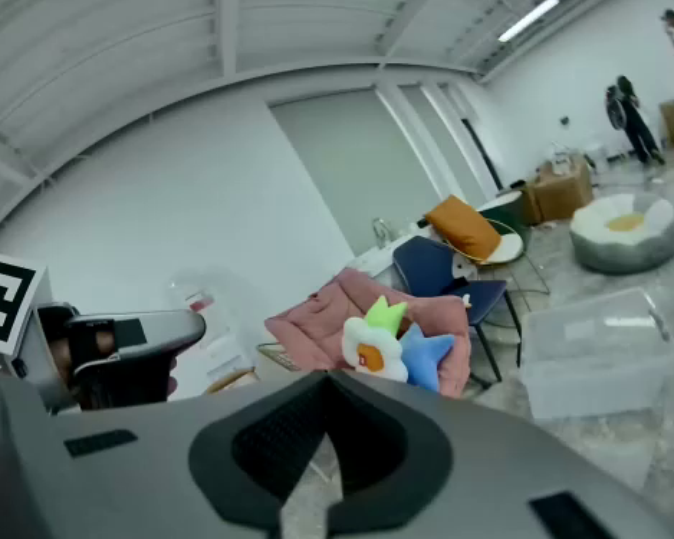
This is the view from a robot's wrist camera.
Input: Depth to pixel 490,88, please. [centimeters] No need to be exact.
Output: roughly 308 cm
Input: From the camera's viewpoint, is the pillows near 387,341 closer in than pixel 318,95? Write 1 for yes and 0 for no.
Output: 1
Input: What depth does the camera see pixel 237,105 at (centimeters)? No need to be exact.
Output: roughly 148 cm
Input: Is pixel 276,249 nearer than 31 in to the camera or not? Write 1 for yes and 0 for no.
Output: 0
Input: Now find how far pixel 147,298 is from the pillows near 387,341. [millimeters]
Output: roughly 1520 mm
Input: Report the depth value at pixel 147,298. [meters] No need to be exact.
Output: roughly 1.17 m
